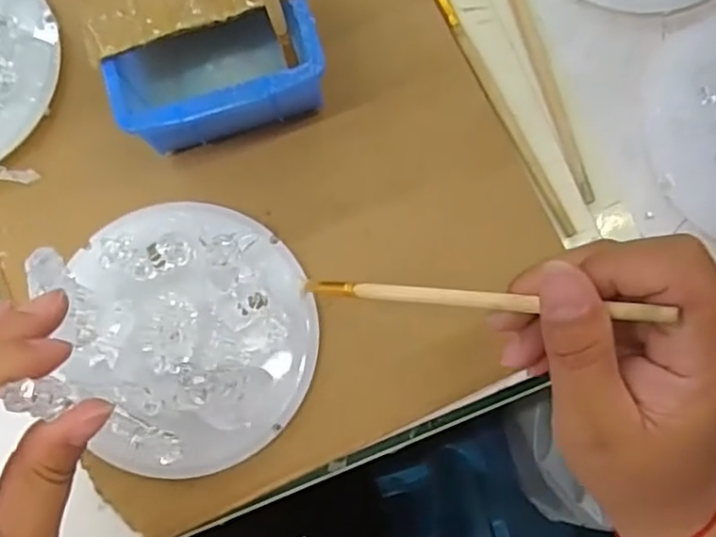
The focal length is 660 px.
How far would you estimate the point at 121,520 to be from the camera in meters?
0.318

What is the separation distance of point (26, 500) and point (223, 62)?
221mm

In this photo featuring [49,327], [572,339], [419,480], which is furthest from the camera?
[419,480]

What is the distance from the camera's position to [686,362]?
19.6cm

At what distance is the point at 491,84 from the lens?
0.348m

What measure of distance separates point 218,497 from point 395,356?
10.9 cm

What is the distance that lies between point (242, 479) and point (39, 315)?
14.0cm

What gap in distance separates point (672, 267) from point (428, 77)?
0.195 meters

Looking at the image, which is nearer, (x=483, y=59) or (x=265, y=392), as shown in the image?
(x=265, y=392)

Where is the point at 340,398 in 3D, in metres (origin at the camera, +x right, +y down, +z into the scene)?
(-0.009, 0.065, 0.326)

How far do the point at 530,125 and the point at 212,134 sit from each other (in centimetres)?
16.2

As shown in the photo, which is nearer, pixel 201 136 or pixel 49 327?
pixel 49 327

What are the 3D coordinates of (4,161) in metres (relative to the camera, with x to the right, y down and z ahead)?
(-0.179, -0.054, 0.344)

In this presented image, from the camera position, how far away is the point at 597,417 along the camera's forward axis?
204mm

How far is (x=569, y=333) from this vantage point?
0.657 ft

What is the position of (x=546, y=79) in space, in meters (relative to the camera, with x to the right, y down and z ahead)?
(0.099, -0.099, 0.349)

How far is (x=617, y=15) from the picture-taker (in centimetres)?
35.8

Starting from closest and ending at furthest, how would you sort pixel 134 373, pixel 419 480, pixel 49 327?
1. pixel 49 327
2. pixel 134 373
3. pixel 419 480

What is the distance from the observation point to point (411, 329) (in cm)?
33.1

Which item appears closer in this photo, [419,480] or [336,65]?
[336,65]

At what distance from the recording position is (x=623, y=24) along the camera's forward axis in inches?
14.06

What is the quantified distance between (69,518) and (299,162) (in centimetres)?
20.6

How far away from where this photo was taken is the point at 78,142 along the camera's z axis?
0.350 metres
